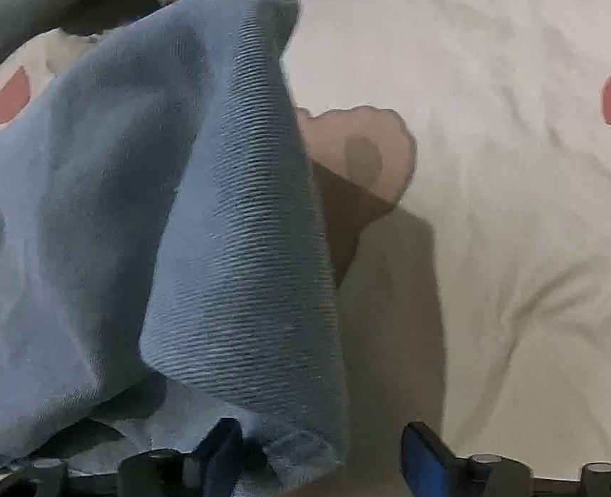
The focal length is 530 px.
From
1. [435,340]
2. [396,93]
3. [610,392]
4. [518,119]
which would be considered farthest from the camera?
[396,93]

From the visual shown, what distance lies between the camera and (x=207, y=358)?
0.11 m

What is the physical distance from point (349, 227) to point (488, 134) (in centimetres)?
7.8

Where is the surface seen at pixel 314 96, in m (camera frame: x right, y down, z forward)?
(0.005, -0.091, 0.308)

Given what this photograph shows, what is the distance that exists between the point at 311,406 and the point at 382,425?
7.0 centimetres

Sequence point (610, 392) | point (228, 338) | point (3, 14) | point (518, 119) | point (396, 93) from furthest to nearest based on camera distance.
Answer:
point (3, 14), point (396, 93), point (518, 119), point (610, 392), point (228, 338)

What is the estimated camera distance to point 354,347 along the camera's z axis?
0.658 ft

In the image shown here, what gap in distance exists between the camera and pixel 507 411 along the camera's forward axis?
158 mm

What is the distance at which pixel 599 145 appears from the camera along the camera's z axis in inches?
8.08

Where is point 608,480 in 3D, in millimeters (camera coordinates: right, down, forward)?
(54, 40, 77)

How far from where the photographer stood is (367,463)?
0.17 metres

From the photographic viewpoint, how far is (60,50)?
1.602 ft

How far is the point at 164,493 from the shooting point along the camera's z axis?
0.08 metres

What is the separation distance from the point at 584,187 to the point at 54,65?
496mm

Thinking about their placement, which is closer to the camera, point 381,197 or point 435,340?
point 435,340

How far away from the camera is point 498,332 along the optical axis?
17.5 centimetres

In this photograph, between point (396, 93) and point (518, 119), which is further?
point (396, 93)

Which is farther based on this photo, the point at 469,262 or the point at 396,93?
the point at 396,93

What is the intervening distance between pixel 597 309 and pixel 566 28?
6.82 inches

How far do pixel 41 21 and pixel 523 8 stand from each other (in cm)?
50.4

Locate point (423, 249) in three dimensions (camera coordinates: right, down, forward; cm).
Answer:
(4.7, 0.0, 21.1)

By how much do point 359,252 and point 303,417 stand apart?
4.65 inches

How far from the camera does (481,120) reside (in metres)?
0.24
